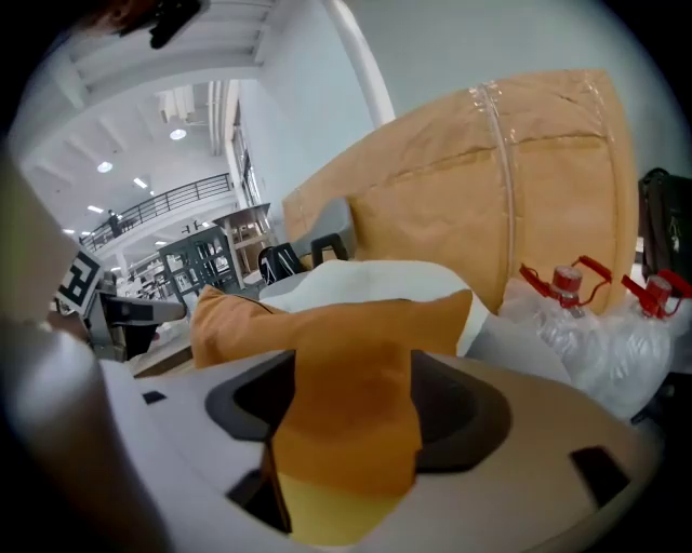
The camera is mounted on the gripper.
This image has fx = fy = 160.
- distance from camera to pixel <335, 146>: 770 millimeters
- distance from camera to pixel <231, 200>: 5660 millimeters
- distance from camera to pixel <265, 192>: 2045 millimeters
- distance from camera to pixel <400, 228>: 644 millimeters
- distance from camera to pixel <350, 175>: 720 millimeters
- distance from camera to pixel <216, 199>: 5332 millimeters
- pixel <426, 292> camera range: 285 millimeters
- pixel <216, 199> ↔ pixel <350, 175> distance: 7540 millimeters
